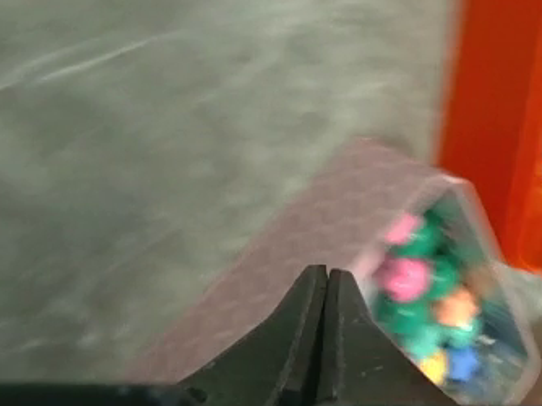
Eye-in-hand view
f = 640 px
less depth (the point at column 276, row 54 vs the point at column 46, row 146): point at column 46, row 146
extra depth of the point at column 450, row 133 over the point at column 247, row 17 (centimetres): 7
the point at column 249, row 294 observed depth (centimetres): 25
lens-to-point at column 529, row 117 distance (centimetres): 25
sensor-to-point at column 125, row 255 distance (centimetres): 22
